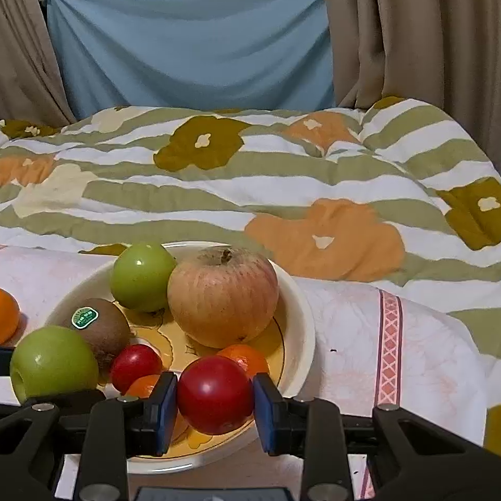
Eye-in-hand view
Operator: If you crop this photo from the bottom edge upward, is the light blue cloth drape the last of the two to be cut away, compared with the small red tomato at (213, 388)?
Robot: yes
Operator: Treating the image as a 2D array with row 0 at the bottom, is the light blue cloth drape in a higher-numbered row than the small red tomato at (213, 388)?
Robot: yes
